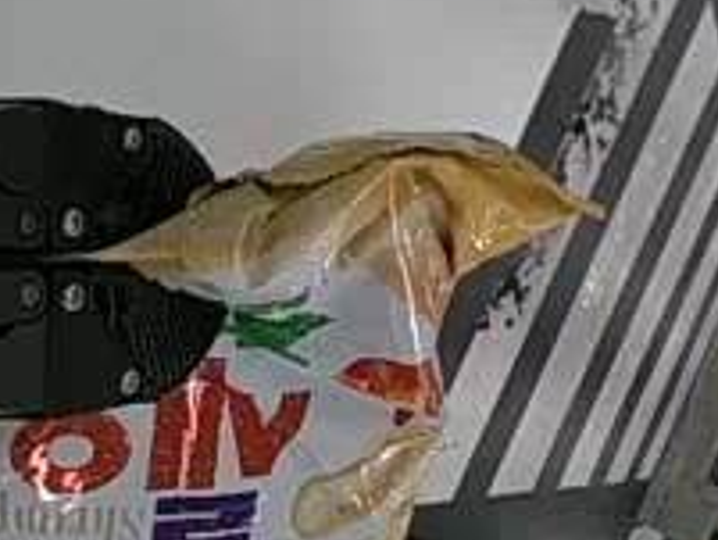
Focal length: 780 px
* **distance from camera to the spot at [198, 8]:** 0.4 metres
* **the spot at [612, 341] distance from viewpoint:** 3.7 metres
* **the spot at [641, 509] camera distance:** 6.0 metres
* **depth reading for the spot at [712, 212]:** 4.4 metres
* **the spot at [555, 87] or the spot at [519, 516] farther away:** The spot at [519, 516]
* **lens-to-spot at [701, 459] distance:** 6.8 metres
